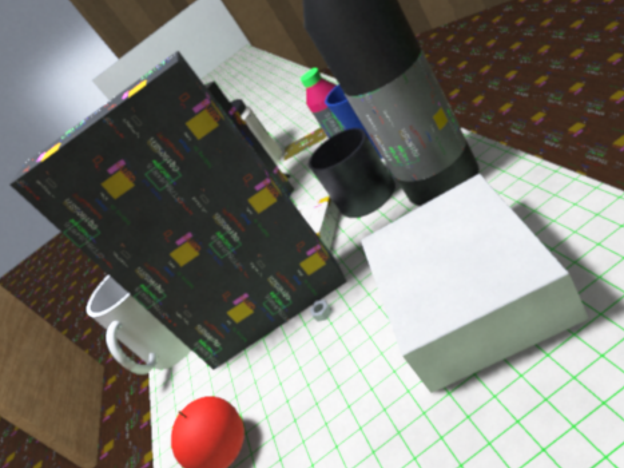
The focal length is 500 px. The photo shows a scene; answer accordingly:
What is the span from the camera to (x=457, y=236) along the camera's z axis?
43.2cm

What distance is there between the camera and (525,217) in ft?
1.571

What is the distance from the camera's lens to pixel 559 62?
235.8 cm

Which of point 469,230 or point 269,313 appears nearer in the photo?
point 469,230

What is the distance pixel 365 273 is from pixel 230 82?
1.125 meters

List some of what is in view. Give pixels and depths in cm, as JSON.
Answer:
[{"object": "box", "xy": [182, 214], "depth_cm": 46.8}, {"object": "bottle", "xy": [380, 66], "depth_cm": 46.2}, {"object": "card", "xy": [303, 143], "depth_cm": 87.5}]

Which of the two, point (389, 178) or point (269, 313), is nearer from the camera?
point (269, 313)

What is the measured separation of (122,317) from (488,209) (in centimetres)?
40.4

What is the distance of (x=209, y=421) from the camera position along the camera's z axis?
1.426ft

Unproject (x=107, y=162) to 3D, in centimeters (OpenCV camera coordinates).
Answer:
(-17.7, -6.2, 42.9)

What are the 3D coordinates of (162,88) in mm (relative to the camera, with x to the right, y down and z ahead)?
(-125, -121, 409)

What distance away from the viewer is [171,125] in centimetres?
42.6

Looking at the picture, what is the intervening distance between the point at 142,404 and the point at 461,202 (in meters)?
2.122

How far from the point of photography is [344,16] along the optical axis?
0.435 m

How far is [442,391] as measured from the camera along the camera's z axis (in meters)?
0.400

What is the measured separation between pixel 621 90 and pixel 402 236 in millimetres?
1975

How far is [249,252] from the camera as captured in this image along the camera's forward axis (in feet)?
1.654

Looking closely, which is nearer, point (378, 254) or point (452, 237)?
point (452, 237)
